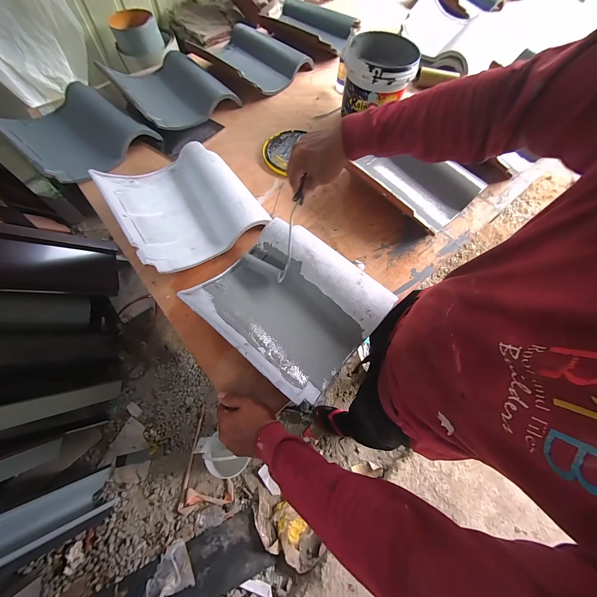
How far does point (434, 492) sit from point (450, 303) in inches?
42.82

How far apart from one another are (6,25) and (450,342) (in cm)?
204.8

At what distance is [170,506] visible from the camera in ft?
3.369

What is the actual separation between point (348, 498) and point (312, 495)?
0.051 meters

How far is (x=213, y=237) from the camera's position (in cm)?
60.0

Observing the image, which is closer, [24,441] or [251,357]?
[251,357]

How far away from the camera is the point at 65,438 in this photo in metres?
1.019

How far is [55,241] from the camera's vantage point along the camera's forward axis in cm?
119.1

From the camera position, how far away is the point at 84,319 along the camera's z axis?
1235 millimetres

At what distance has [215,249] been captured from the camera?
0.589 metres

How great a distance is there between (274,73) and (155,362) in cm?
134.3

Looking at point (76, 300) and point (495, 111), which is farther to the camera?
point (76, 300)

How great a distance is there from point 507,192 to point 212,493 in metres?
1.515

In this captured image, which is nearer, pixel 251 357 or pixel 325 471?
pixel 325 471

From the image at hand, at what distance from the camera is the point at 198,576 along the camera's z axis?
925mm

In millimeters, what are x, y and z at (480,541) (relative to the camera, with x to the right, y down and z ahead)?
(137, 183, 189)

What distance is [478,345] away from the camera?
25.5cm

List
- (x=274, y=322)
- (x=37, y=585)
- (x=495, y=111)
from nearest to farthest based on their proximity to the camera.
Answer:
(x=495, y=111) < (x=274, y=322) < (x=37, y=585)

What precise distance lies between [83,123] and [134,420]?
3.793 ft

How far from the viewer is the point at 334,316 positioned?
21.33 inches

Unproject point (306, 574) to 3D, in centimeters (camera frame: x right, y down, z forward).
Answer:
(3.0, 102.9, 93.6)

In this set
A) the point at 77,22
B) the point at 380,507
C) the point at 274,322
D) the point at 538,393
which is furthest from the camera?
the point at 77,22

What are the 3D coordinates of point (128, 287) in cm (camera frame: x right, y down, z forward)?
(-94.5, -5.9, 139.4)
